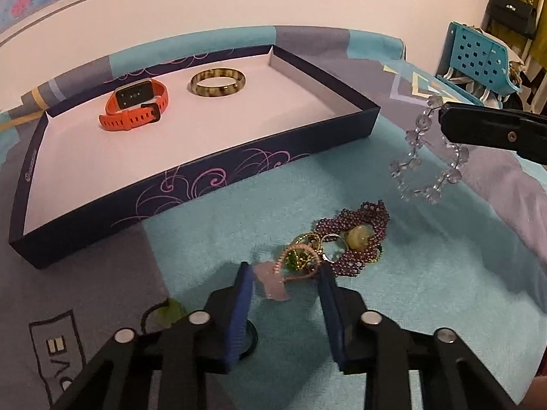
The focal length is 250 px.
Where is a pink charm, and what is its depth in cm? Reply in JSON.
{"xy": [274, 281], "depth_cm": 12.6}
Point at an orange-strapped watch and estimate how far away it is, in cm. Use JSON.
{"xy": [145, 93], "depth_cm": 21.7}
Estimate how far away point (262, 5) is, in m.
0.305
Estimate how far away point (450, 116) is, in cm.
10.3
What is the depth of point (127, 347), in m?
0.059
